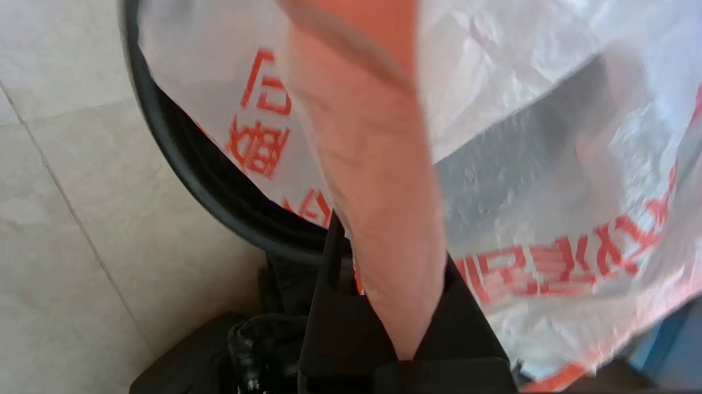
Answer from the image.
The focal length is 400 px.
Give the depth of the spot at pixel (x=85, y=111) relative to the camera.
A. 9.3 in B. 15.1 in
B
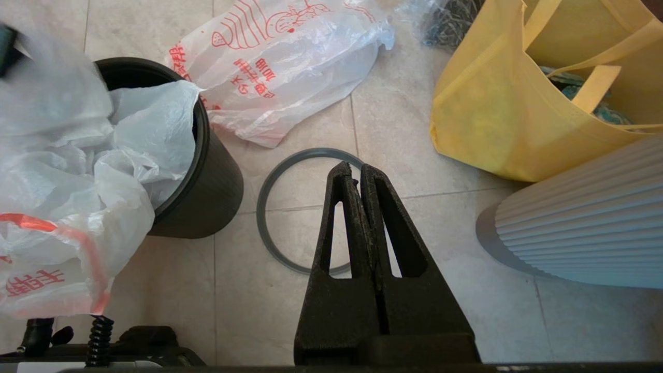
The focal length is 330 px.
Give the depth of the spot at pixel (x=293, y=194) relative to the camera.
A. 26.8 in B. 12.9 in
A
